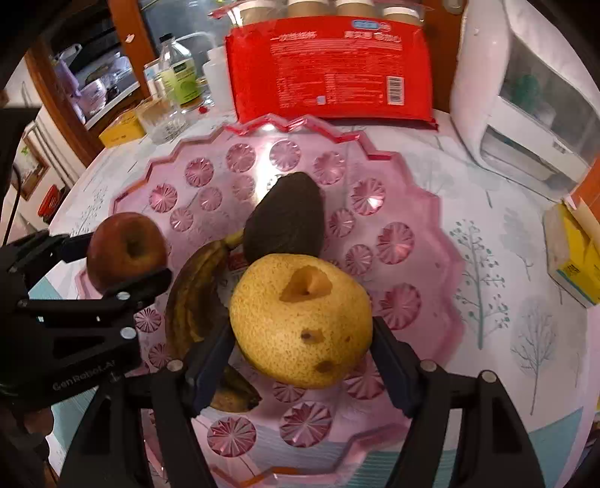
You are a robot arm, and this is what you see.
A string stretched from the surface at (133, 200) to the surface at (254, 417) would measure 8.0 inches.
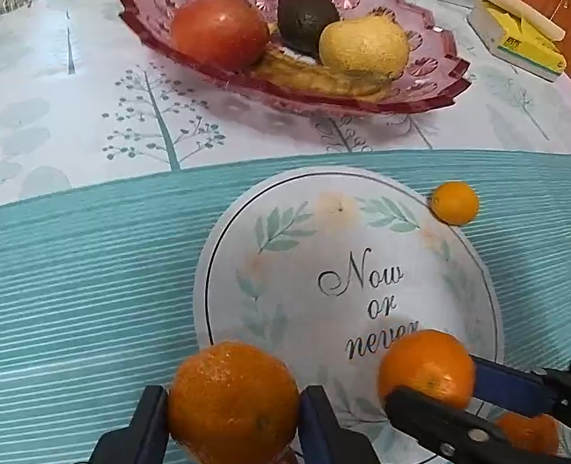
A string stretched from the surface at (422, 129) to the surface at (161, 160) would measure 8.7 inches.
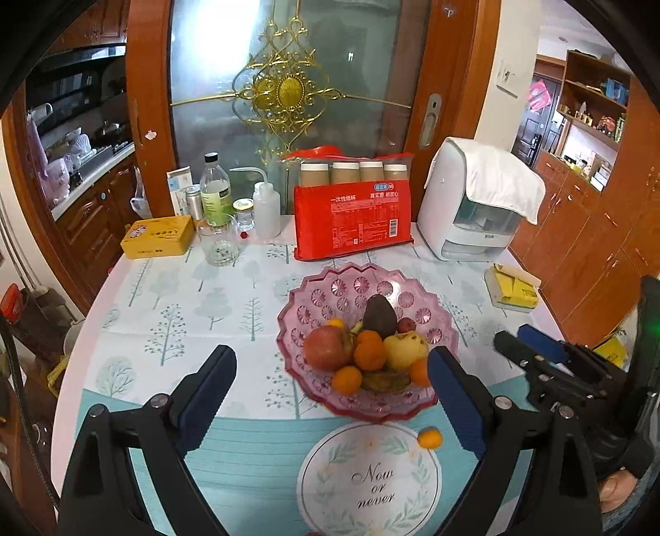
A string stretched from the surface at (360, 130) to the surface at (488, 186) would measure 13.3 inches.
